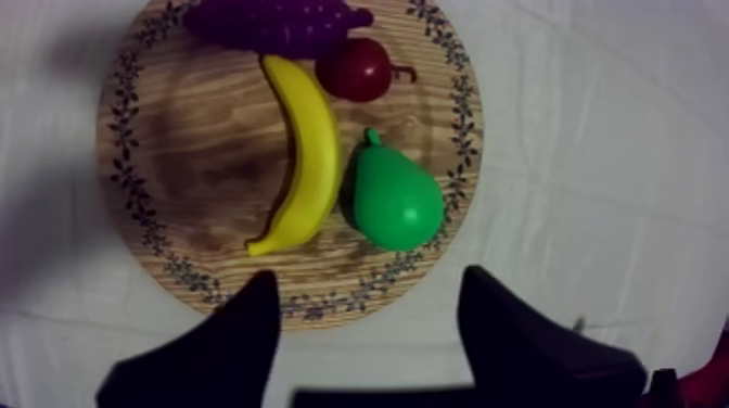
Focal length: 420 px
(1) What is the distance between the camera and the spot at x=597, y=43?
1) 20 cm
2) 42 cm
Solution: 2
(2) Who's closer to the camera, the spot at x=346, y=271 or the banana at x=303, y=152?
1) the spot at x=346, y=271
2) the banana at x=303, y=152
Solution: 2
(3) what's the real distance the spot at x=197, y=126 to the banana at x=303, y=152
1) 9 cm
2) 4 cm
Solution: 1
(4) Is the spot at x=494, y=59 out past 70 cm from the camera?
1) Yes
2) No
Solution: 2
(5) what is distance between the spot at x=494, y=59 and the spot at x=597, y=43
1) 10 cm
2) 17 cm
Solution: 2
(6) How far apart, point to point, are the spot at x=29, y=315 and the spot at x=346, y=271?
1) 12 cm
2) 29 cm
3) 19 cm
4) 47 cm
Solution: 2
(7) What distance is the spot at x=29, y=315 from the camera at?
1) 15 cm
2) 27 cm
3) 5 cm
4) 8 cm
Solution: 2
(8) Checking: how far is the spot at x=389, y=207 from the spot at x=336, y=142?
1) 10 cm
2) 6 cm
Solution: 2
